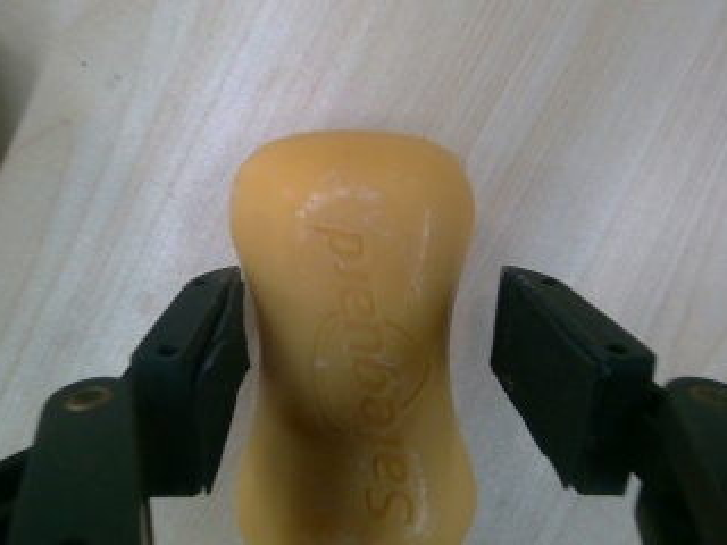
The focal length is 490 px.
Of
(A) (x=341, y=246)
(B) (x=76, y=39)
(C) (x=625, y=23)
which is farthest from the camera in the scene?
(C) (x=625, y=23)

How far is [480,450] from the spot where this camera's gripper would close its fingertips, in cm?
5.0

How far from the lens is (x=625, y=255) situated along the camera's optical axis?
13.2 centimetres

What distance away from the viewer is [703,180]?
0.135 m

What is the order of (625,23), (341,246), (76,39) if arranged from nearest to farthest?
(341,246) < (76,39) < (625,23)

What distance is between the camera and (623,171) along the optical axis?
5.17 inches

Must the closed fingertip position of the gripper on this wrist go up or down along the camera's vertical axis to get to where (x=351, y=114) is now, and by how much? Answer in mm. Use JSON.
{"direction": "up", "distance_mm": 45}

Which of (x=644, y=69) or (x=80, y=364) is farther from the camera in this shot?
(x=644, y=69)

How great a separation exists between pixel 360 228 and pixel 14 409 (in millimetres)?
97

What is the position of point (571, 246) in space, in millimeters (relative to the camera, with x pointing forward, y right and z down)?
(130, 52, -7)

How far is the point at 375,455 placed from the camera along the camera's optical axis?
0.080m

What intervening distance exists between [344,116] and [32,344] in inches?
3.64

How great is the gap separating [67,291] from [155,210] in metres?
0.029

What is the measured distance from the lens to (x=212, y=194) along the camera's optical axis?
0.115 meters

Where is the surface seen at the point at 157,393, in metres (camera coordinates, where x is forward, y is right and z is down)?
(0.064, -0.028, 0.016)

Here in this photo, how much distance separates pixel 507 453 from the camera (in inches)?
5.05

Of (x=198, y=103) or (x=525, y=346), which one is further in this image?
(x=198, y=103)

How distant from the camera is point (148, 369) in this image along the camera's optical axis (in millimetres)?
63

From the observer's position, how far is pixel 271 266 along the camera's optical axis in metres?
0.080

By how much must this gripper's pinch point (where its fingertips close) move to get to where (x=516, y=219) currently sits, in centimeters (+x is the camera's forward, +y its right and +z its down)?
(1.4, 3.8, -2.0)

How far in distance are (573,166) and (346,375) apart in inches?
3.41

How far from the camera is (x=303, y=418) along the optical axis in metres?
0.080

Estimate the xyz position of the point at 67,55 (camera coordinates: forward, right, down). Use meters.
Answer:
(0.109, -0.070, -0.051)

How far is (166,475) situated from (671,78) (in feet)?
0.485

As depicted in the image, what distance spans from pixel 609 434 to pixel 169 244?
0.096 meters

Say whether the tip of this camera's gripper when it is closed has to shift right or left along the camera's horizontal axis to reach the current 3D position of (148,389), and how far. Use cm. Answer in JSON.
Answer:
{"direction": "left", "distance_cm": 3.0}

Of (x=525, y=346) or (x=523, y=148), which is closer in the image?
(x=525, y=346)
